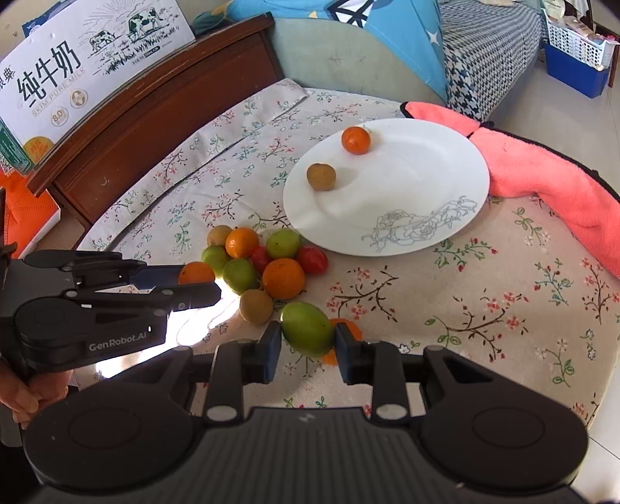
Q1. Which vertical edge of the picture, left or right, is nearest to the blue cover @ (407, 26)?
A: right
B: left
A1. A

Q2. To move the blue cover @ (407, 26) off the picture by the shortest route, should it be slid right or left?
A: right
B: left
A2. A

